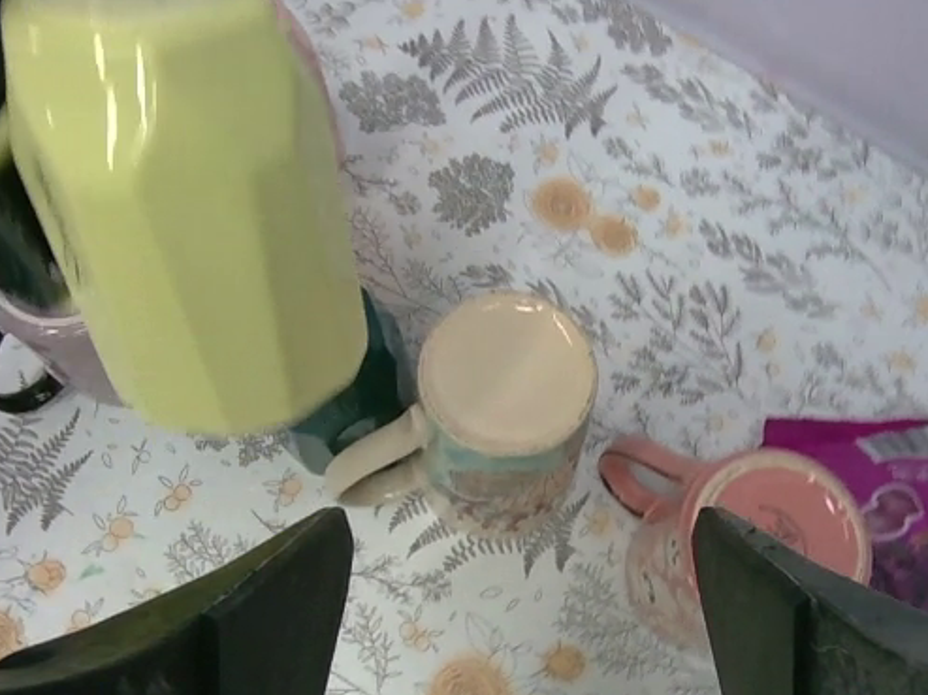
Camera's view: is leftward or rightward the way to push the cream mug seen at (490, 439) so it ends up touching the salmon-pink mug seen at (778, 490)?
rightward
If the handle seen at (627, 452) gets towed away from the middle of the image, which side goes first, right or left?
right
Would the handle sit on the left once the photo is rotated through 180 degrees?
yes
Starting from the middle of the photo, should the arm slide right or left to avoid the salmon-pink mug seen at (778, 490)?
left
